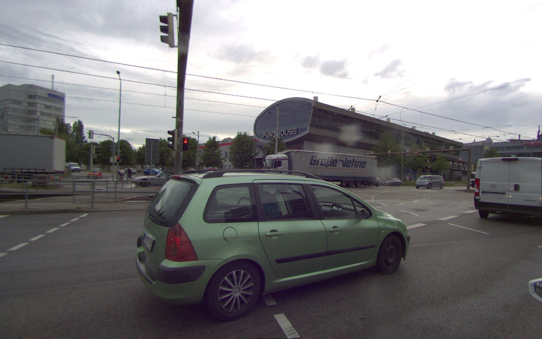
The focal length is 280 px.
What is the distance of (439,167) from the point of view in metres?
68.8

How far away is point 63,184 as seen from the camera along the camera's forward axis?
70.8ft

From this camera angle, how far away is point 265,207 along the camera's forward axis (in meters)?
3.46

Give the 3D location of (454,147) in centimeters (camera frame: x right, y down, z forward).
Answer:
(2469, -318, 3794)

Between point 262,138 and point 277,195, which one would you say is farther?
point 262,138

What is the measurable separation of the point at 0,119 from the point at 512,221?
5525 cm

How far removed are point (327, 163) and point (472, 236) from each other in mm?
27125

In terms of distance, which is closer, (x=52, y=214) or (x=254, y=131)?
(x=52, y=214)

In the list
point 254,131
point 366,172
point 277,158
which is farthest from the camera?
point 254,131

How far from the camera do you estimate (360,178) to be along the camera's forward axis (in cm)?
3700

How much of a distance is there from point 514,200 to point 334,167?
2555cm

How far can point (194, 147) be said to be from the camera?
232ft

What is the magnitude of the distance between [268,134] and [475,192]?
59.7 meters

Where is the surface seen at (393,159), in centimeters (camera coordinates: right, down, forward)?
(2374, -224, 5465)

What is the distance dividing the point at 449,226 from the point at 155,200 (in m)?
8.74

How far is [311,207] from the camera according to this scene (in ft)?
14.5

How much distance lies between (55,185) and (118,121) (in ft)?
47.2

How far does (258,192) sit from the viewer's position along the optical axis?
3.37m

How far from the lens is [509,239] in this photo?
6.94 metres

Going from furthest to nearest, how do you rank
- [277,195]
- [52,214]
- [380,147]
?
[380,147] → [52,214] → [277,195]

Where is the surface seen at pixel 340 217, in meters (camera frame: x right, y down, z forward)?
(0.91, 0.59, 3.77)

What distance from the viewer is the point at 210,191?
9.37 feet

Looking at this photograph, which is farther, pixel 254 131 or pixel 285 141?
pixel 254 131
